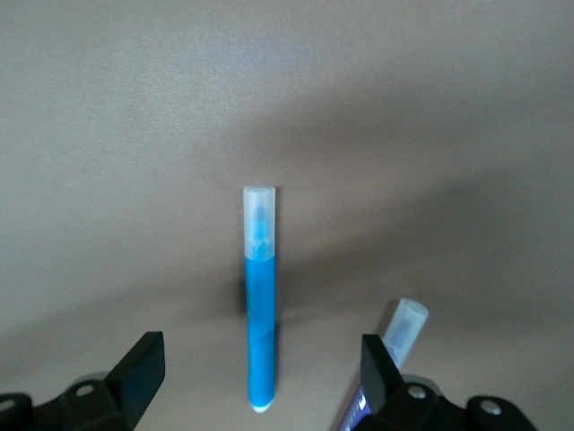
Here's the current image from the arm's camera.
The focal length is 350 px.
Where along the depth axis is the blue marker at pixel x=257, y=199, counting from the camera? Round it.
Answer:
The depth is 7 in.
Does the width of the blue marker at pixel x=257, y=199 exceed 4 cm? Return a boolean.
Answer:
False
